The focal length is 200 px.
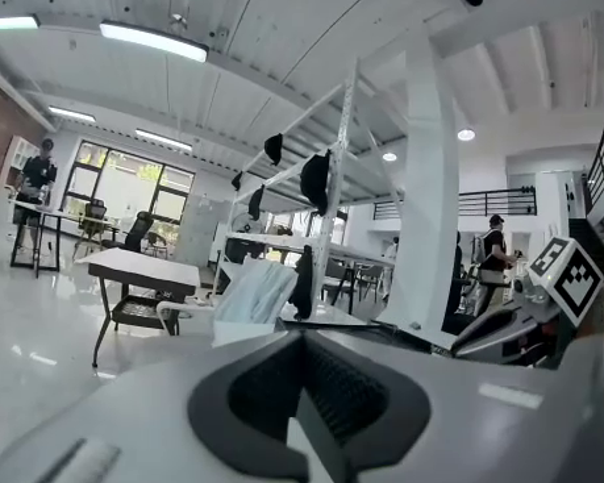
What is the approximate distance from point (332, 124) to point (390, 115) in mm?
405

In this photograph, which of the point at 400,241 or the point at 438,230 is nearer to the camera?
the point at 438,230

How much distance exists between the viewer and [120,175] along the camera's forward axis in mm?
3558

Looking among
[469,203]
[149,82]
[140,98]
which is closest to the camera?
[149,82]

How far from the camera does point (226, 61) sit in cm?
168.7

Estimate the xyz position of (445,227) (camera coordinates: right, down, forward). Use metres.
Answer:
(0.673, -0.064, 0.811)

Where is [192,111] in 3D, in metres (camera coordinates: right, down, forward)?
(-1.951, -2.310, 2.871)

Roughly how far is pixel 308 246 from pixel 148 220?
3526 millimetres

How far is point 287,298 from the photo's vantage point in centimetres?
68.4

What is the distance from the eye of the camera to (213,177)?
4731 mm

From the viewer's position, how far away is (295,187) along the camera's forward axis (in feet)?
5.011

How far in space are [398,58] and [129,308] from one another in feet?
9.502

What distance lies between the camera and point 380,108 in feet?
3.248

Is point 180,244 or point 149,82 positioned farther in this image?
point 180,244

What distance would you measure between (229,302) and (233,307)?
0.196 feet

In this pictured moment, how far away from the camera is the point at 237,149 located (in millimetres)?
3791

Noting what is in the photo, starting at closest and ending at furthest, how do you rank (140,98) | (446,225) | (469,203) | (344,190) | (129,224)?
(446,225), (344,190), (140,98), (129,224), (469,203)

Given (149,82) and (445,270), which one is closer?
(445,270)

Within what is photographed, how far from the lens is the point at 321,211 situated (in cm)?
77.7

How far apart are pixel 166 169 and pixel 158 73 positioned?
8.630ft

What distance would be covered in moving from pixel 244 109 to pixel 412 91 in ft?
8.799

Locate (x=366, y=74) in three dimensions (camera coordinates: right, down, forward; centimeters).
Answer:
(62.1, -160.2, 150.2)

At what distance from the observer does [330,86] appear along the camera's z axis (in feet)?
6.633
